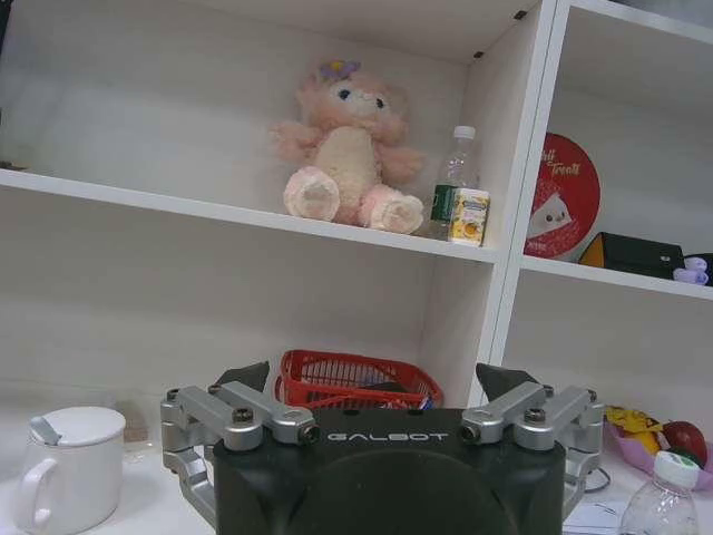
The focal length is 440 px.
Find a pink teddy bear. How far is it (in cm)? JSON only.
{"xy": [347, 151], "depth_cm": 65.3}
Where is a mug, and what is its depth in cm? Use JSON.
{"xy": [70, 469], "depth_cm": 41.5}
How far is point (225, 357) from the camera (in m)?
0.780
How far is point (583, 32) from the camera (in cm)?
61.1
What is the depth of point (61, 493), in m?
0.413
